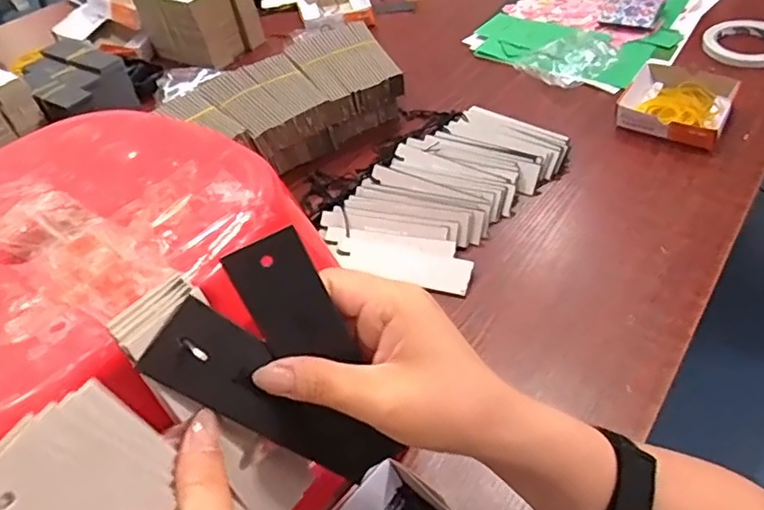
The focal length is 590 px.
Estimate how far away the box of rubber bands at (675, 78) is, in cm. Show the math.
Opposite edges: (625, 89), (729, 117)
True span ≈ 12.7 cm
Span in pixels = √((729 - 625)² + (117 - 89)²) = 108 px
Depth = focal length · true span / span in pixels = 590 · 12.7 / 108 = 69.4 cm
